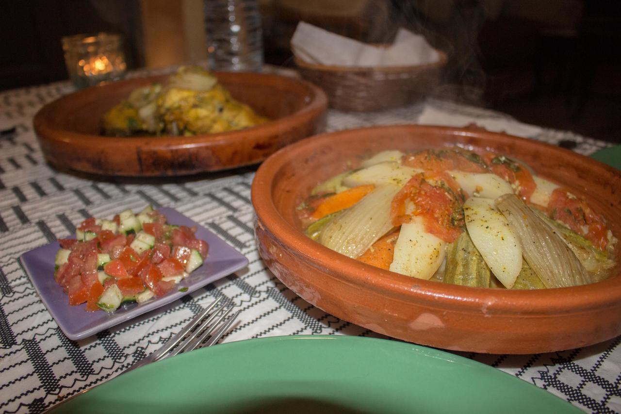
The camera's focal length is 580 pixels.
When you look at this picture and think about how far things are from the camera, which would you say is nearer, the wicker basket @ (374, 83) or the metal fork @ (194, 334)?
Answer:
The metal fork sits closer.
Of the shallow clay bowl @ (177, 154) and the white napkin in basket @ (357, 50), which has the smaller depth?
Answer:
It looks like the shallow clay bowl is nearer.
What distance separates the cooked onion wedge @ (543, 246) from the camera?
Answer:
It's roughly 369 mm from the lens.
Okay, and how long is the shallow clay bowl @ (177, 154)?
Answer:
around 264 mm
